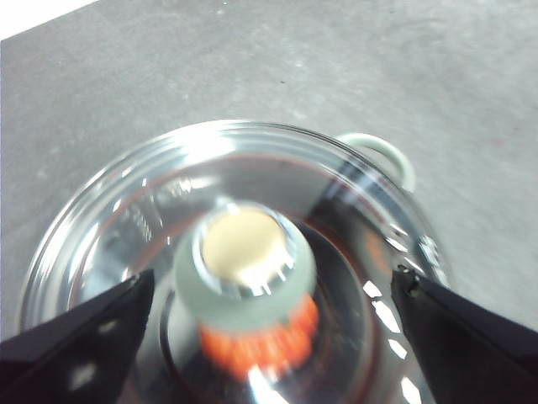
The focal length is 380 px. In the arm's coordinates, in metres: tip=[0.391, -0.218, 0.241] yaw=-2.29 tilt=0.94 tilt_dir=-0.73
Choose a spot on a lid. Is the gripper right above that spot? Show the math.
Lid: at (123, 226)
Spot straight below the gripper: (272, 327)
Error right in the image ≈ -0.104 m
Error up in the image ≈ 0.083 m
Image right, in the arm's axes = (cos(yaw), sin(yaw)) = (cos(-2.29), sin(-2.29)) = (-0.659, -0.752)
Image up, in the arm's axes = (-sin(yaw), cos(yaw)) = (0.752, -0.659)
Move = error right × image right + error up × image up = -0.104 × (-0.659, -0.752) + 0.083 × (0.752, -0.659) = (0.131, 0.024) m
New position = tip + move = (0.391, -0.218) + (0.131, 0.024) = (0.522, -0.194) m
Distance to move = √(0.131² + 0.024²) = 0.133 m
Lined up (within 0.02 m)? 0.133 ≥ 0.02, so no
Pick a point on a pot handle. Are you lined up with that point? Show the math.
Pot handle: at (398, 162)
Spot straight below the gripper: (272, 327)
Error right in the image ≈ 0.096 m
Error up in the image ≈ 0.137 m
Image right, in the arm's axes = (cos(yaw), sin(yaw)) = (cos(-2.29), sin(-2.29)) = (-0.659, -0.752)
Image up, in the arm's axes = (-sin(yaw), cos(yaw)) = (0.752, -0.659)
Move = error right × image right + error up × image up = 0.096 × (-0.659, -0.752) + 0.137 × (0.752, -0.659) = (0.040, -0.162) m
New position = tip + move = (0.391, -0.218) + (0.040, -0.162) = (0.431, -0.380) m
Distance to move = √(0.040² + (-0.162)²) = 0.167 m
Lined up (within 0.02 m)? 0.167 ≥ 0.02, so no
